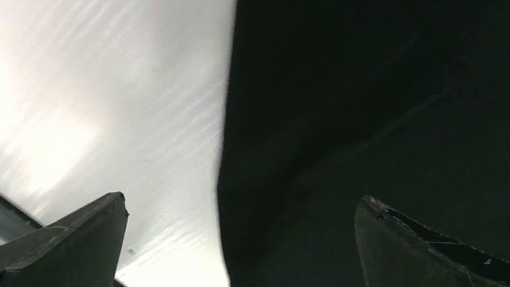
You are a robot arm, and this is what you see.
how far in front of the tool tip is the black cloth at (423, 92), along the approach 4.7 centimetres
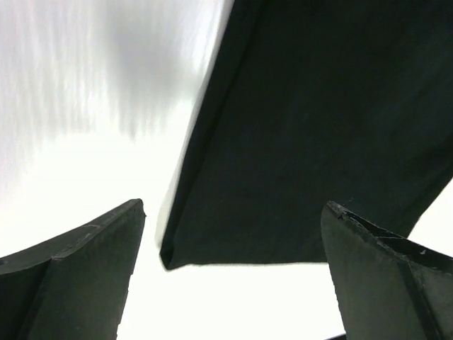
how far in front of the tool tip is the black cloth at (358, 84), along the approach 10.1 centimetres
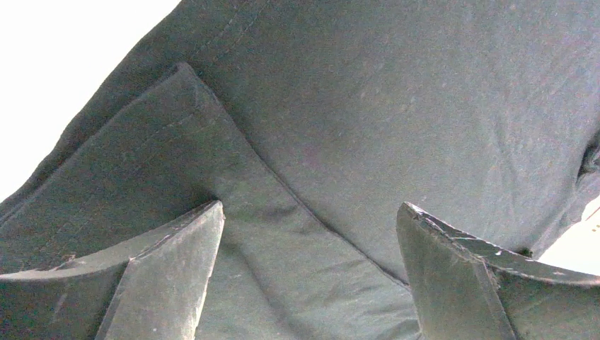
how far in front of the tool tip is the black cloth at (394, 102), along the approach 5.5 centimetres
